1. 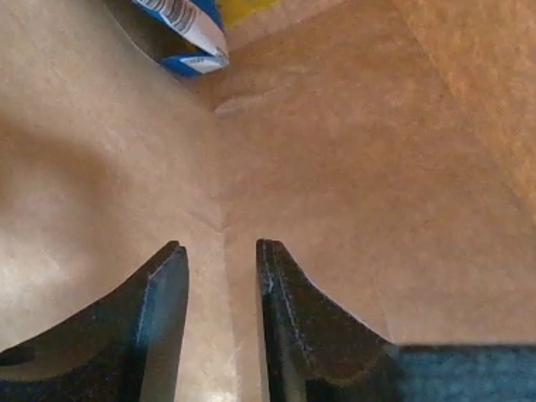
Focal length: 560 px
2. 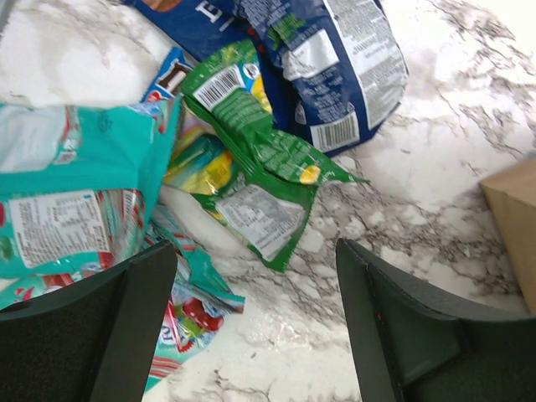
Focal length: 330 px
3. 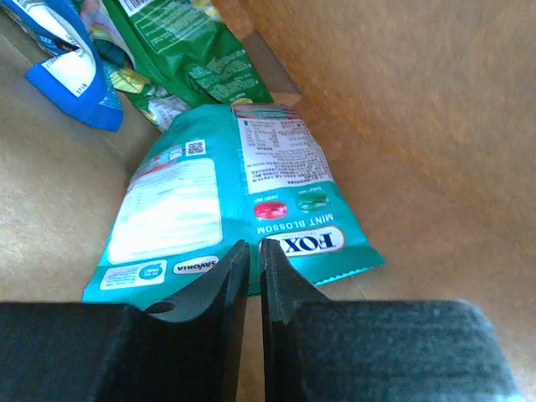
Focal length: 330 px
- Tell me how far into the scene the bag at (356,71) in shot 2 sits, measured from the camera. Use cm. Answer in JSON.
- {"answer_cm": 25.2}
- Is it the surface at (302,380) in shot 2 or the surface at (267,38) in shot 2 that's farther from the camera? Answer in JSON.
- {"answer": "surface at (302,380) in shot 2"}
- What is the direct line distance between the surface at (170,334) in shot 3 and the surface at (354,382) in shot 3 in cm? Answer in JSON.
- {"answer_cm": 2.5}
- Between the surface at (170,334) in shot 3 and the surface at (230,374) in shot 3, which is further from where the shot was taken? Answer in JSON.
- {"answer": "surface at (230,374) in shot 3"}
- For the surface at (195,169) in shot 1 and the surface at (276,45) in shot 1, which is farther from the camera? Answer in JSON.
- {"answer": "surface at (276,45) in shot 1"}
